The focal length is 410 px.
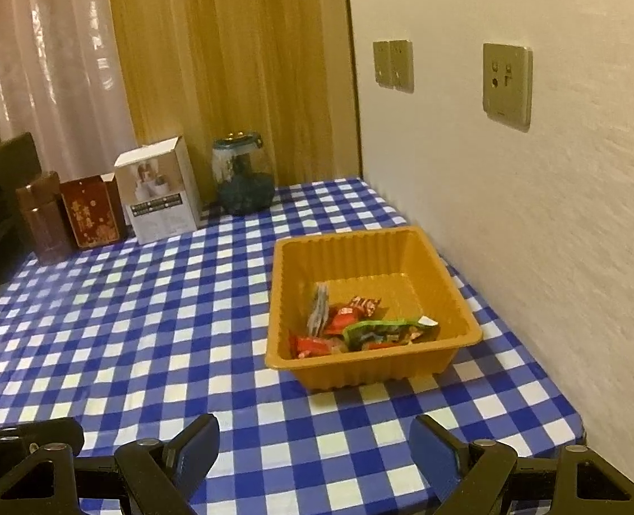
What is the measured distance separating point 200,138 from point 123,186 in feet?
0.706

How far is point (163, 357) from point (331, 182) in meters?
0.623

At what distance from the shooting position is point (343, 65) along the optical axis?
2.911 feet

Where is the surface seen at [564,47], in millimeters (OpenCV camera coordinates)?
(219, -199, 297)

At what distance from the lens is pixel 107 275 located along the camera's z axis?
73.3 cm

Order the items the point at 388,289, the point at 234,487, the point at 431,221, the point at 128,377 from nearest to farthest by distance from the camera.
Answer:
the point at 234,487, the point at 128,377, the point at 388,289, the point at 431,221

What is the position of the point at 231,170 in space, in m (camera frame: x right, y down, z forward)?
(-0.171, -0.179, 0.824)

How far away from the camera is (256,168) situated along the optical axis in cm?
84.3

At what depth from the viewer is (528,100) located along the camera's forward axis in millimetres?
371

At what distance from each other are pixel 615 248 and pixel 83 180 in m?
0.891

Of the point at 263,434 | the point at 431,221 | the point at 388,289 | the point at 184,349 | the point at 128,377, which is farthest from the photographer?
the point at 431,221

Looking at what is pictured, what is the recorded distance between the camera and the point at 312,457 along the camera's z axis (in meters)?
0.353

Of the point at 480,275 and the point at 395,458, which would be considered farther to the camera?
the point at 480,275

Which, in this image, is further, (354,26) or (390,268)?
(354,26)

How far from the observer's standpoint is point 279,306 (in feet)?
1.526

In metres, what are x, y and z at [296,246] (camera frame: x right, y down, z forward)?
(-0.029, -0.016, 0.602)

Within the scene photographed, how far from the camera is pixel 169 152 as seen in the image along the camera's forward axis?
758mm

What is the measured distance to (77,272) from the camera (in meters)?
0.762

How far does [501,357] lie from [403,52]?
1.632 feet

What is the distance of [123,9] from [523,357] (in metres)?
0.961

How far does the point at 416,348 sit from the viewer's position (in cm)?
37.8

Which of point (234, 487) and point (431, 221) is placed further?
point (431, 221)

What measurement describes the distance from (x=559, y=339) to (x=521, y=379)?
0.061 m
